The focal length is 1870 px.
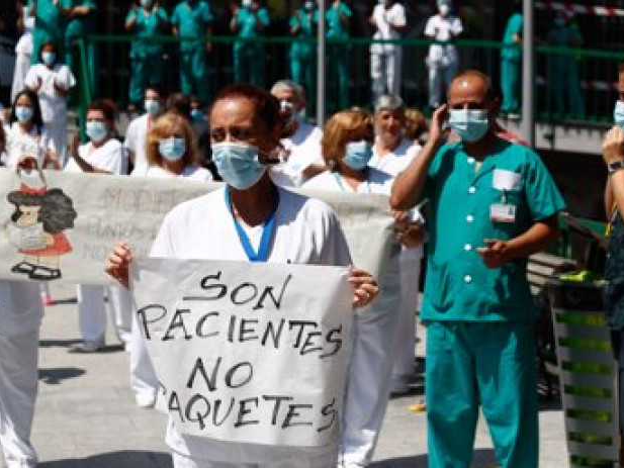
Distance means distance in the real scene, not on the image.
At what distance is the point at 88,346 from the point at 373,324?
3.93 meters

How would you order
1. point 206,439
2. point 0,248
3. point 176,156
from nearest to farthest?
point 206,439 < point 0,248 < point 176,156

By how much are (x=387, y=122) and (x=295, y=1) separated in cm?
1432

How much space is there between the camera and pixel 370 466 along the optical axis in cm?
975

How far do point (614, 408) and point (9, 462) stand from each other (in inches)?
119

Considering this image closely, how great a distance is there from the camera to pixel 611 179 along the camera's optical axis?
7.16 meters

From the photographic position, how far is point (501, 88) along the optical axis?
2156 centimetres

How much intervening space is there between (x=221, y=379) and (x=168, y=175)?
227 inches

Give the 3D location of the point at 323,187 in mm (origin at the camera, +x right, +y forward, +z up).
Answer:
(60, 10165, 253)

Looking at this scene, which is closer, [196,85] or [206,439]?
[206,439]

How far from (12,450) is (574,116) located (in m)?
13.4

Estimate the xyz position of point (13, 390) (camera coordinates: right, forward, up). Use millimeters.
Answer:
(-1463, 9163, -769)

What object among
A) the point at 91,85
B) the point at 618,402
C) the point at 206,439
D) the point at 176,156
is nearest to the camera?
the point at 206,439

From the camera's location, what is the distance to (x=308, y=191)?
999 centimetres

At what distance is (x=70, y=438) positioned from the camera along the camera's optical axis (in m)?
10.4

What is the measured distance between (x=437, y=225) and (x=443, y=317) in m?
0.41

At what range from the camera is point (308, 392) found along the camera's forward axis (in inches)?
231

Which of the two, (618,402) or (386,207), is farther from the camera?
(386,207)

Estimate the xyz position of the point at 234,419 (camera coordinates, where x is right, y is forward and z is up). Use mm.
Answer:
(-243, 5838, -581)

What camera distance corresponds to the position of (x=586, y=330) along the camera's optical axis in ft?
26.6

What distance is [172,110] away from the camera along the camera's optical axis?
42.9 feet

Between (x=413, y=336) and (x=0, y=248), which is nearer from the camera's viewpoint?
(x=0, y=248)

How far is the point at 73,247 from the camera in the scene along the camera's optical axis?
10.2 metres
